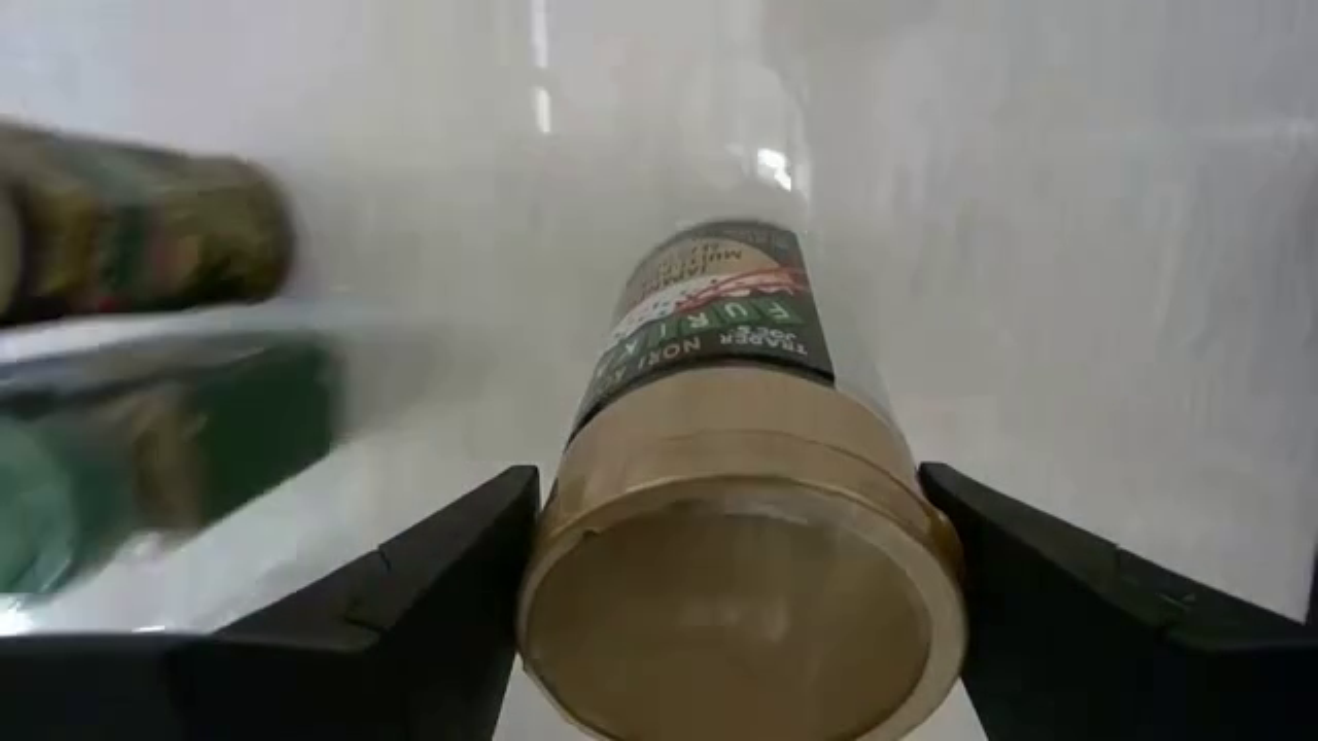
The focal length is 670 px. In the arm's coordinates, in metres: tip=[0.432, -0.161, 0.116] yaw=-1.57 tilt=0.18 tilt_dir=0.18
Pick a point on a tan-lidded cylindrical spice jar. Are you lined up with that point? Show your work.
Tan-lidded cylindrical spice jar: at (725, 540)
Where the gripper would land: (726, 494)
Error right in the image ≈ -0.002 m
Error up in the image ≈ 0.005 m, ignoring height (the point only appears below the landing spot because of the viewpoint)
Image right, in the arm's axes = (cos(yaw), sin(yaw)) = (cos(-1.57), sin(-1.57)) = (0.001, -1.000)
Image up, in the arm's axes = (-sin(yaw), cos(yaw)) = (1.000, 0.001)
Move = error right × image right + error up × image up = -0.002 × (0.001, -1.000) + 0.005 × (1.000, 0.001) = (0.005, 0.002) m
New position = tip + move = (0.432, -0.161) + (0.005, 0.002) = (0.437, -0.159) m
Distance to move = √(0.005² + 0.002²) = 0.005 m
Lined up (within 0.02 m)? 0.005 < 0.02, so yes
